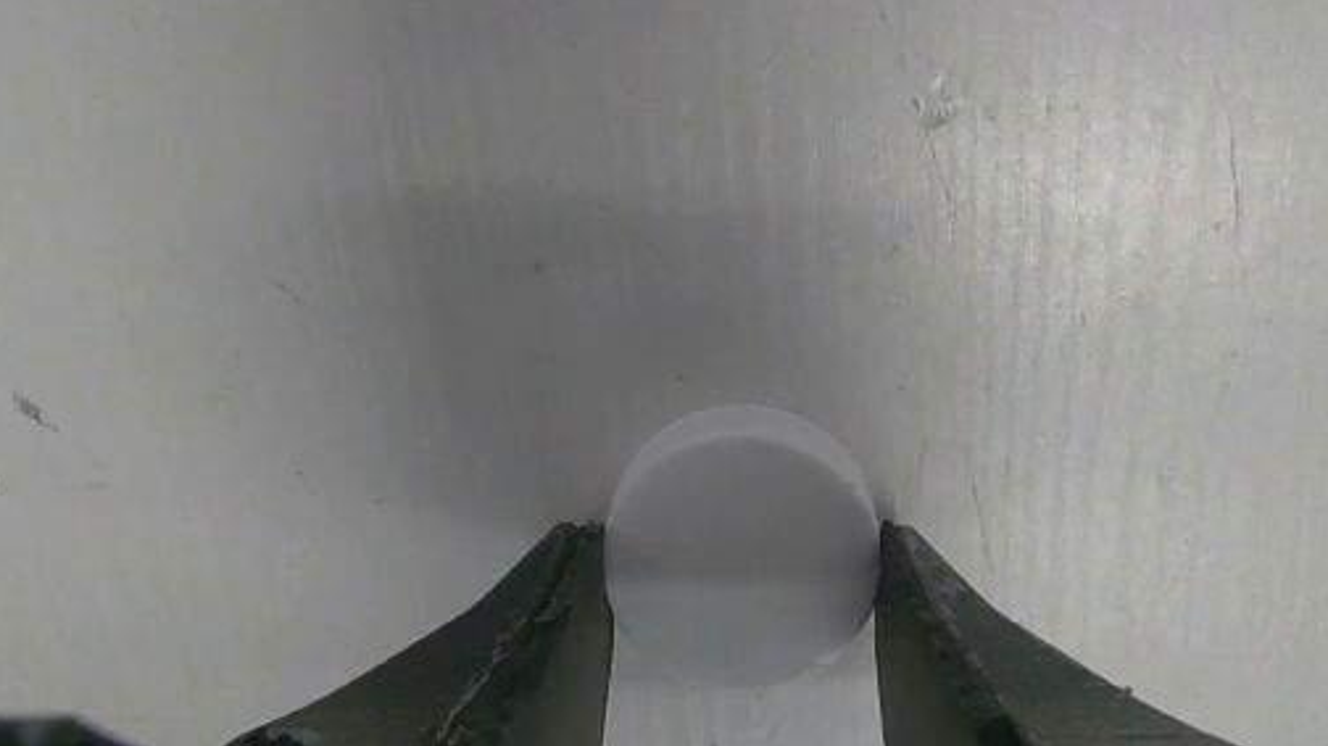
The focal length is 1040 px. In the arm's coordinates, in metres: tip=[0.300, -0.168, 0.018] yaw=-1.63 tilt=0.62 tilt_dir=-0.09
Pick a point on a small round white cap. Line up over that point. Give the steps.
Small round white cap: pixel (741, 531)
Where the gripper would land: (747, 546)
Offset right in the image ~ 0.000 m
Offset up in the image ~ 0.007 m
Image right, in the arm's axes = (cos(yaw), sin(yaw)) = (cos(-1.63), sin(-1.63)) = (-0.059, -0.998)
Image up, in the arm's axes = (-sin(yaw), cos(yaw)) = (0.998, -0.059)
Move = offset right * image right + offset up * image up = 0.000 * (-0.059, -0.998) + 0.007 * (0.998, -0.059) = (0.007, 0.000) m
New position = tip + move = (0.300, -0.168) + (0.007, 0.000) = (0.307, -0.168) m
Distance to move = sqrt(0.007**2 + 0.000**2) = 0.007 m
Lined up before moving (within 0.02 m)? 0.007 < 0.02, so yes
